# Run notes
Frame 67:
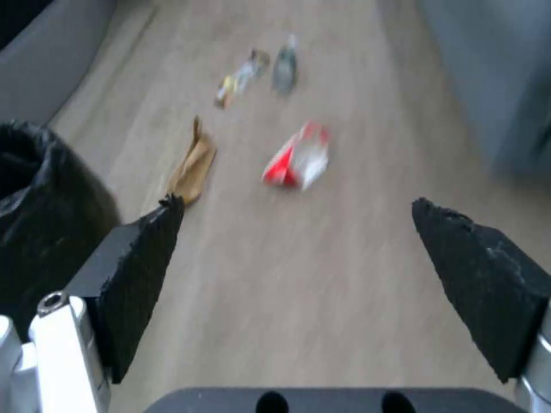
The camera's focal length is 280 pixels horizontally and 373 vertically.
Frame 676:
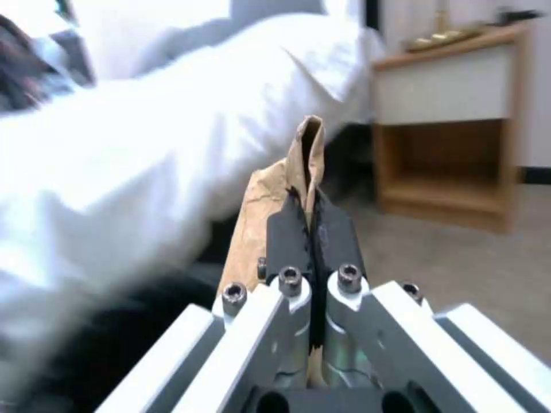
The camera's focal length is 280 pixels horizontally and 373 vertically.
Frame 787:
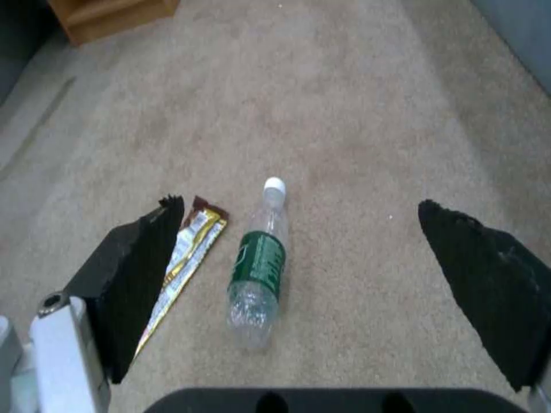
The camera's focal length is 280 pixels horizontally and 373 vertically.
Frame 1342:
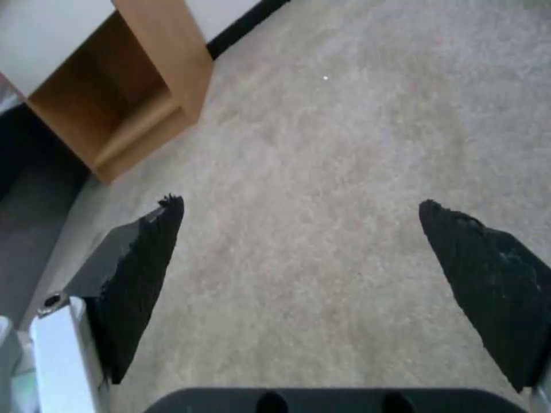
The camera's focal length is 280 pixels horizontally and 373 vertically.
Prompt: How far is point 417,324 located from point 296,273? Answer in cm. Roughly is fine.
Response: Around 15 cm.

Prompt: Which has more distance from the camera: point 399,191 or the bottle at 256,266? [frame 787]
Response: Point 399,191.

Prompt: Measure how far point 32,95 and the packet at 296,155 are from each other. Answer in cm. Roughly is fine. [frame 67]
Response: Around 89 cm.

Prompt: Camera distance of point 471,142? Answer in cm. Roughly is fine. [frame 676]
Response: Around 107 cm.

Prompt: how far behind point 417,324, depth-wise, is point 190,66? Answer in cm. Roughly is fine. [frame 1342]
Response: Around 60 cm.

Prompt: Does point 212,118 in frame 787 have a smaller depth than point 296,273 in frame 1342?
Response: Nope.

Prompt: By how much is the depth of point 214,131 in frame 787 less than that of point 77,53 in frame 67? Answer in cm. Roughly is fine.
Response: 49 cm.

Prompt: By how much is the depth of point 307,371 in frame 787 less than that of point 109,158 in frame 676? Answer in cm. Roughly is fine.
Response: 12 cm.

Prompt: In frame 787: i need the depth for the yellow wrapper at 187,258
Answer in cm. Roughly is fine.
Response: Around 40 cm.

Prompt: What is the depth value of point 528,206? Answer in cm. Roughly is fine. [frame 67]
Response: Around 49 cm.

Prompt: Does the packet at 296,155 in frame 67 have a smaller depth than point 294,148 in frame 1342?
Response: Nope.

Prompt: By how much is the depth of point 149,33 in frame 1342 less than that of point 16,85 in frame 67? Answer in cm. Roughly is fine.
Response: 11 cm.

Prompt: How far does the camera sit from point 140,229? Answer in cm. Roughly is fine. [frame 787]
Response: Around 9 cm.

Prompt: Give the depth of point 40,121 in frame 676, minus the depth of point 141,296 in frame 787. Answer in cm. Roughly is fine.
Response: 29 cm.

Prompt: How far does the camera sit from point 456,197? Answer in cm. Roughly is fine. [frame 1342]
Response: Around 31 cm.

